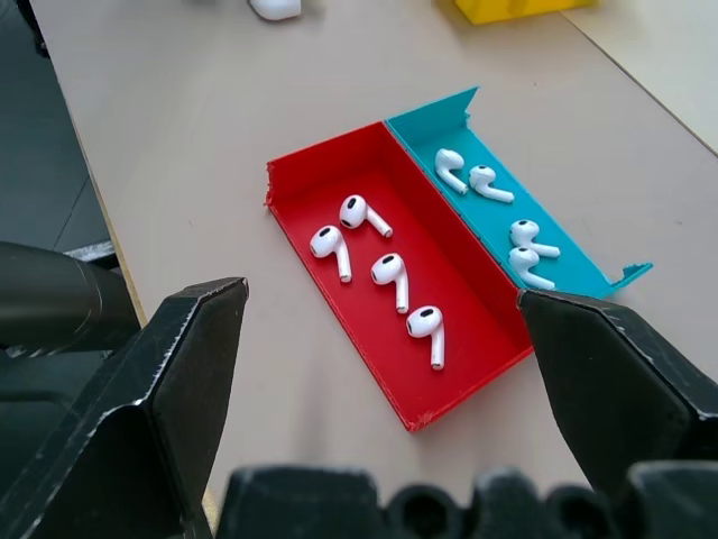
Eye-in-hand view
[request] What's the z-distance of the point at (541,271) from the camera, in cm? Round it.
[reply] 25
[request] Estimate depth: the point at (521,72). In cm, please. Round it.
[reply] 34
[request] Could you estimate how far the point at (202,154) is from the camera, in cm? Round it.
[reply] 26
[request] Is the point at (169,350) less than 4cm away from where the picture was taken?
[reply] nope
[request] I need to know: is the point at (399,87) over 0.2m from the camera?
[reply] yep
